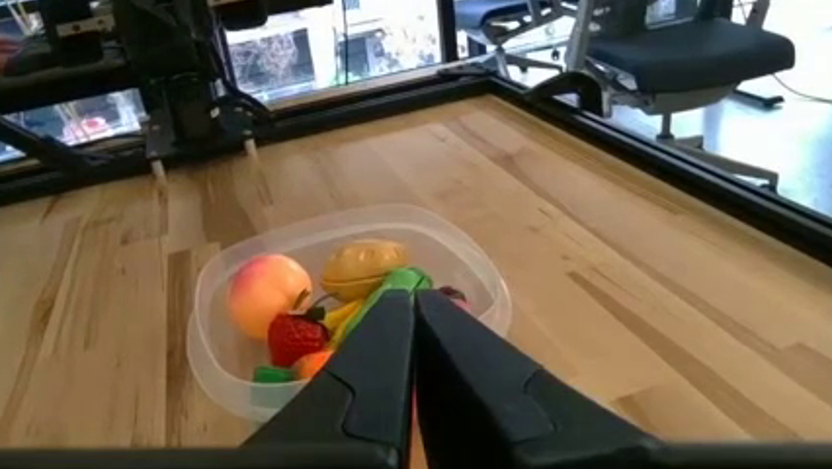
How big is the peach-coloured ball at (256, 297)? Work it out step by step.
Physical span ≈ 5.3 cm
Edges: (233, 319), (297, 262)
Span in pixels = √((297 - 233)² + (319 - 262)²) = 86 px
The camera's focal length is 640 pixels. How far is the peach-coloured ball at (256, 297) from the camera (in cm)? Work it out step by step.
Depth = focal length · physical span / span in pixels = 640 · 5.3 / 86 = 39.4 cm
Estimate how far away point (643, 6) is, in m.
2.40
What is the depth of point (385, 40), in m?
3.61
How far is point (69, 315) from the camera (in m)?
0.49
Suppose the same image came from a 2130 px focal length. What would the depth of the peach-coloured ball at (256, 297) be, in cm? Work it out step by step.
Depth = focal length · physical span / span in pixels = 2130 · 5.3 / 86 = 131.3 cm
